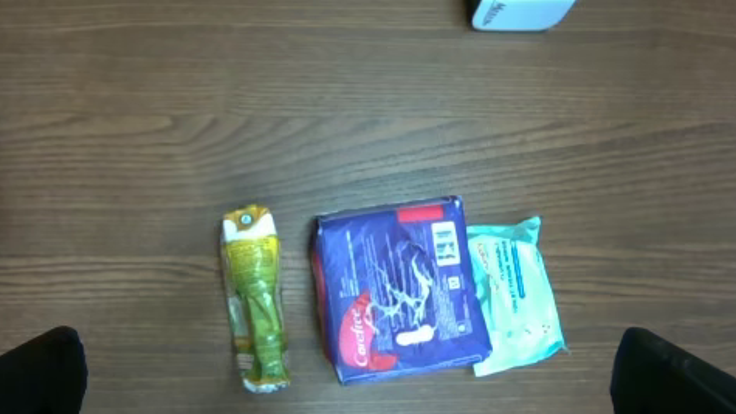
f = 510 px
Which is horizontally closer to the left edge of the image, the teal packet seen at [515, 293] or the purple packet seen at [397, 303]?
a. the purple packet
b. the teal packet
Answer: a. the purple packet
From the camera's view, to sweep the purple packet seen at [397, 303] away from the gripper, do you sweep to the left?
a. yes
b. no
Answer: b. no
